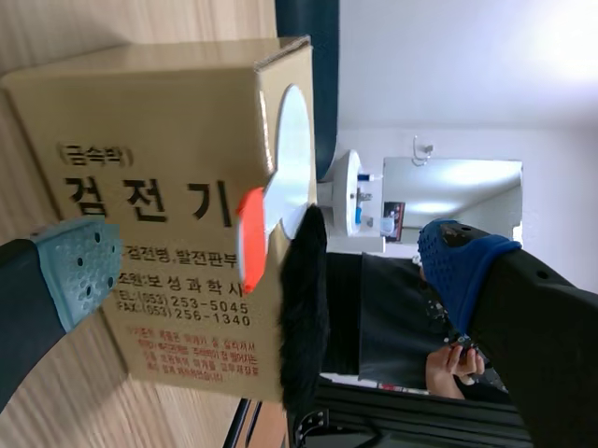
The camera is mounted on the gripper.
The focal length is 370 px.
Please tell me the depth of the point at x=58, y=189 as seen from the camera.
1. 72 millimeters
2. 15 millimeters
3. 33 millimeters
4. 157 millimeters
4. 157 millimeters
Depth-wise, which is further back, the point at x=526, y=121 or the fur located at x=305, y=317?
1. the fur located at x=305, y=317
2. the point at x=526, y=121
2. the point at x=526, y=121
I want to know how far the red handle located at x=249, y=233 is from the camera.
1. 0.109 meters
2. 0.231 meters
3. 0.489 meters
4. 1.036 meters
1. 0.109 meters
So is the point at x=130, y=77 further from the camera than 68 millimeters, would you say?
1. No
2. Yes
2. Yes
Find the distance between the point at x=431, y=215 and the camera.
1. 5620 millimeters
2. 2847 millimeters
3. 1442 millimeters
2. 2847 millimeters
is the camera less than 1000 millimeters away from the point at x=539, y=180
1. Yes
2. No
2. No
